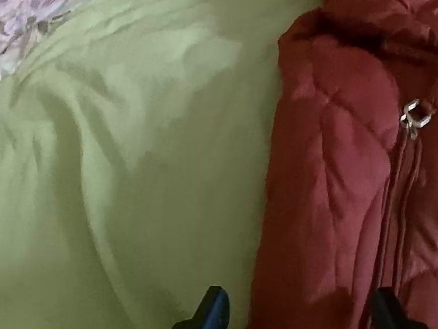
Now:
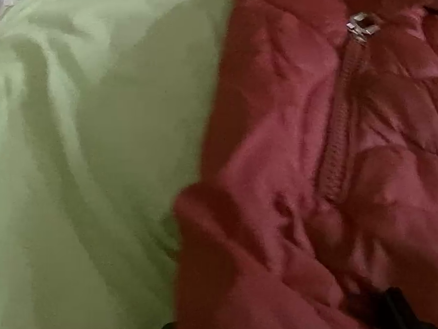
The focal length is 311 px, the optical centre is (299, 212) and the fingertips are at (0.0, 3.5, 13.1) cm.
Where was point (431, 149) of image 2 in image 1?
out of view
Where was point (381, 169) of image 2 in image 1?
[422, 300]
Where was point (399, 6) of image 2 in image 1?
out of view
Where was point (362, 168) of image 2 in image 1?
[406, 302]
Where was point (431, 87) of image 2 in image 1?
out of view
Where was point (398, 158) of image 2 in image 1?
out of view
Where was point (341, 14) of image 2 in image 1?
[393, 102]
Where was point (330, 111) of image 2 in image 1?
[379, 235]
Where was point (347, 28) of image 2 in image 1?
[399, 123]
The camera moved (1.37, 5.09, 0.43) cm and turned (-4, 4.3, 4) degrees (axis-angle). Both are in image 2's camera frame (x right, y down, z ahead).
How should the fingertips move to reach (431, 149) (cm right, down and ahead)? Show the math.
In image 1: out of view, so can't triangulate
Depth by eye ≈ 16.3 cm
Right of the camera ≈ 7.5 cm
Down from the camera ≈ -3.6 cm
Offset = (right, down, depth) − fingertips = (7.5, -3.6, 16.3) − (0.0, 3.5, 13.1) = (7.5, -7.1, 3.2) cm
Between the fingers? no
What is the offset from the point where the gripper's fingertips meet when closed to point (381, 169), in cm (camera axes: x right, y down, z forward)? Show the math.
In image 1: (422, 300)
Lens distortion: too large to triangulate
Depth by eye ≈ 14.5 cm
Right of the camera = (x − centre x) × depth ÷ focal length = (381 − 299) × 14.5 ÷ 311 = 3.8 cm
Down from the camera = (y − centre y) × depth ÷ focal length = (169 − 212) × 14.5 ÷ 311 = -2.0 cm
Offset = (right, down, depth) − fingertips = (3.8, -2.0, 14.5) − (0.0, 3.5, 13.1) = (3.8, -5.5, 1.4) cm
Between the fingers? no
